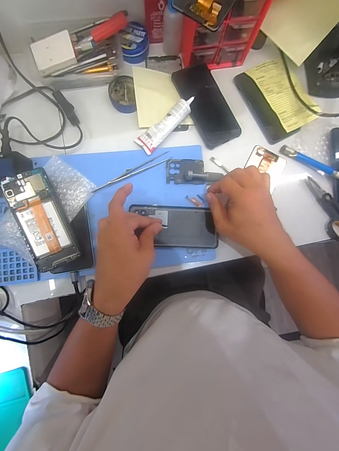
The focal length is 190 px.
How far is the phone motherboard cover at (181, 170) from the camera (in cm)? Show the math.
Opposite edges: (166, 171), (204, 171)
True size across the view ≈ 7.1 cm
Size in the image = 204 - 166 = 38 px
Depth = focal length · true size / size in the image = 190 · 7.1 / 38 = 35.5 cm
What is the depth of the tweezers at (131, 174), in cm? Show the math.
Opposite edges: (92, 193), (170, 157)
True size across the view ≈ 15.7 cm
Size in the image = √((170 - 92)² + (193 - 157)²) = 86 px
Depth = focal length · true size / size in the image = 190 · 15.7 / 86 = 34.7 cm
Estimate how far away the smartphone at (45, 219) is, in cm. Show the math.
Opposite edges: (20, 173), (61, 264)
True size across the view ≈ 16.2 cm
Size in the image = √((61 - 20)² + (264 - 173)²) = 100 px
Depth = focal length · true size / size in the image = 190 · 16.2 / 100 = 30.8 cm
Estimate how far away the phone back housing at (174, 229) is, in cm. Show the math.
Opposite edges: (129, 211), (211, 214)
True size across the view ≈ 15.0 cm
Size in the image = √((211 - 129)² + (214 - 211)²) = 82 px
Depth = focal length · true size / size in the image = 190 · 15.0 / 82 = 34.8 cm
